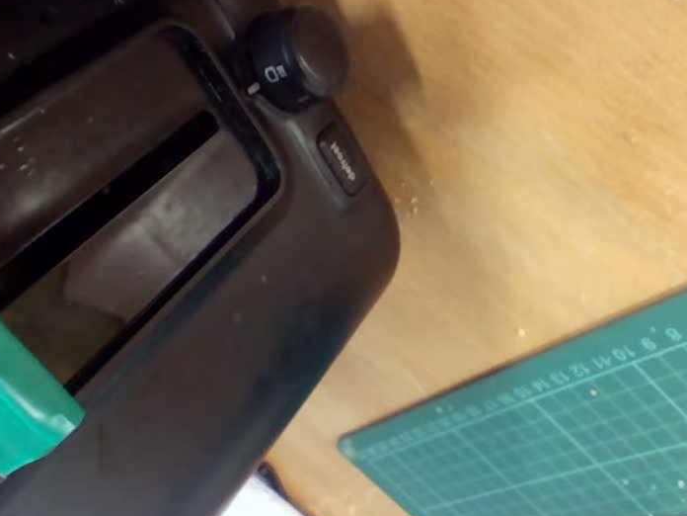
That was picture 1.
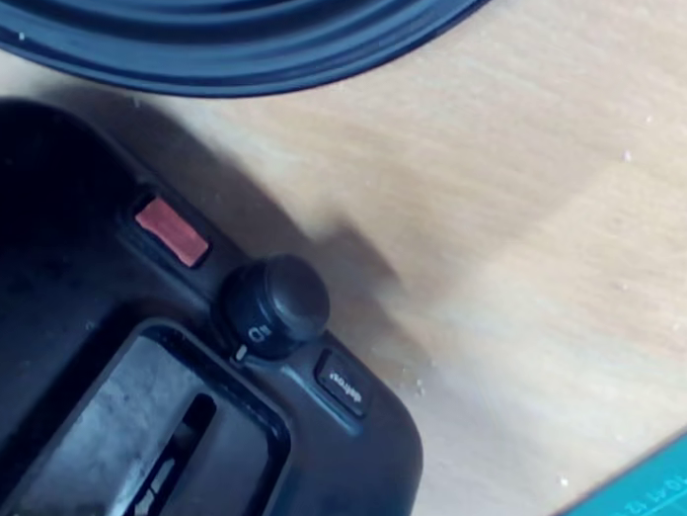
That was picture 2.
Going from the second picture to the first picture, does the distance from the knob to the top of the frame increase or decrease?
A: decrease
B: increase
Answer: A
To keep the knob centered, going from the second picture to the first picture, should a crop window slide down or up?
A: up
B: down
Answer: A
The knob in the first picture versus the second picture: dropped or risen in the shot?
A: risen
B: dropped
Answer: A
